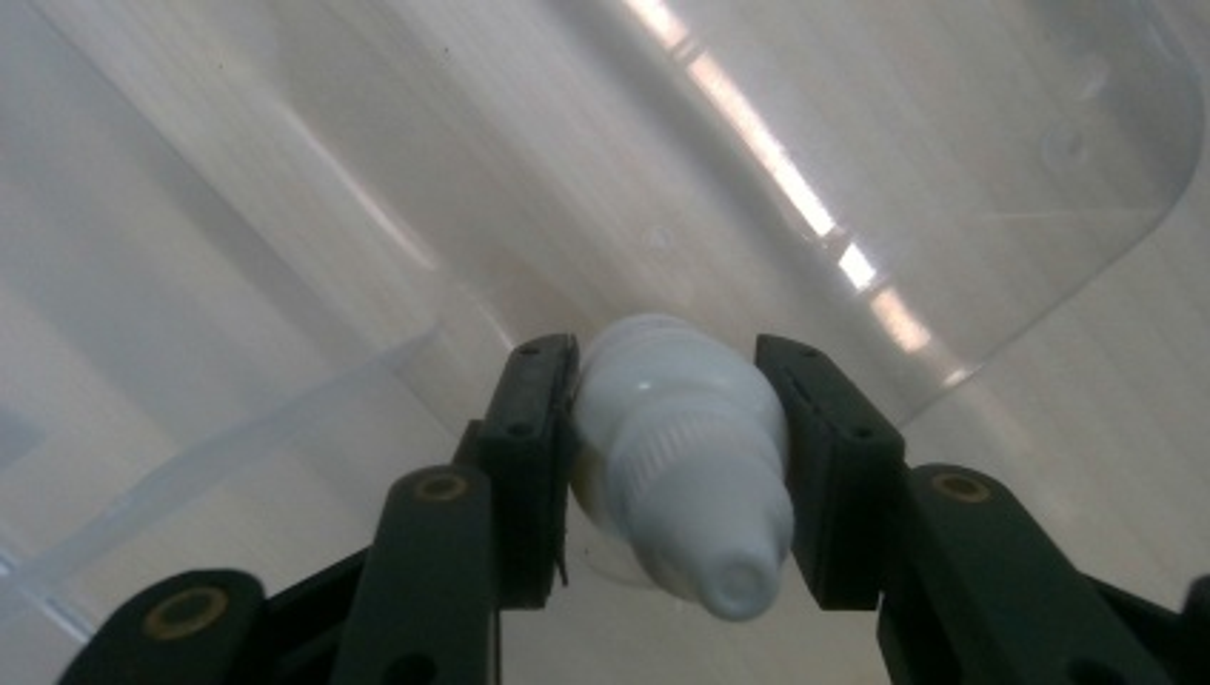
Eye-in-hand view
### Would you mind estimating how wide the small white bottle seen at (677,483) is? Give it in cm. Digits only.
2.7

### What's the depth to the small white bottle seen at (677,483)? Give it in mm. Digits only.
69

